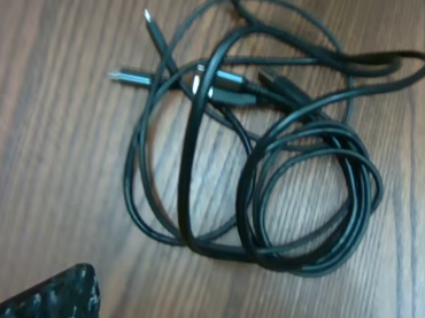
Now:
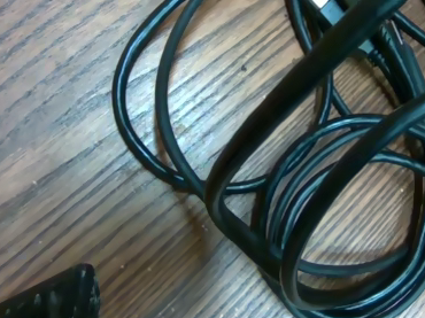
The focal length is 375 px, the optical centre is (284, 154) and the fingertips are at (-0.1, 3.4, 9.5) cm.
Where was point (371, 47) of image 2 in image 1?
[254, 97]
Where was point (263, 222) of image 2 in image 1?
[246, 237]
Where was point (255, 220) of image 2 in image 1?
[243, 240]
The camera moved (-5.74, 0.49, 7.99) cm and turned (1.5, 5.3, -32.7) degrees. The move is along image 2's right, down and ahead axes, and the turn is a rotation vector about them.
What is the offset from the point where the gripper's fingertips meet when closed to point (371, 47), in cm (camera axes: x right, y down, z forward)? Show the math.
Same point in image 1: (254, 97)
Lens distortion: small
With the camera's turn undone = (254, 97) rotated by (-1.5, -5.3, 32.7) degrees = (254, 89)
Shift in x = 254 - 371 = -117 px
Pixels from centre = 254 - 284 = -30 px
Depth = (focal length * move right - pixels from centre * move ahead) / shift = (375 * (-5.74) - (-30) * 7.99) / (-117) = (-2152.5 - (-239.7)) / (-117) = -1912.8 / (-117) = 16.3 cm
Right of the camera = (x - centre x) * depth / focal length = (371 - 284) * 16.3 / 375 = 3.8 cm
Down from the camera = (y - centre y) * depth / focal length = (47 - 154) * 16.3 / 375 = -4.7 cm
Offset = (right, down, depth) - fingertips = (3.8, -4.7, 16.3) - (-0.1, 3.4, 9.5) = (3.9, -8.1, 6.8) cm
Would closing now pinch that exact spot? no
